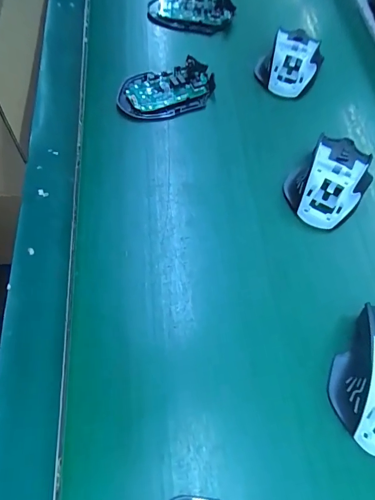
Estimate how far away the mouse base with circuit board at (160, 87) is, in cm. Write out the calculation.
Endpoints: (119, 110), (214, 75)
Actual span ~ 11.6 cm
Span in the image = sqrt((214 - 119)**2 + (110 - 75)**2) = 101 px
Focal length ~ 350 px
Depth = focal length * actual span / span in the image = 350 * 11.6 / 101 = 40.2 cm
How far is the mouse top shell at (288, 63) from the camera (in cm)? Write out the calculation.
Endpoints: (307, 33), (269, 92)
Actual span ~ 8.7 cm
Span in the image = sqrt((307 - 269)**2 + (92 - 33)**2) = 70 px
Depth = focal length * actual span / span in the image = 350 * 8.7 / 70 = 43.5 cm
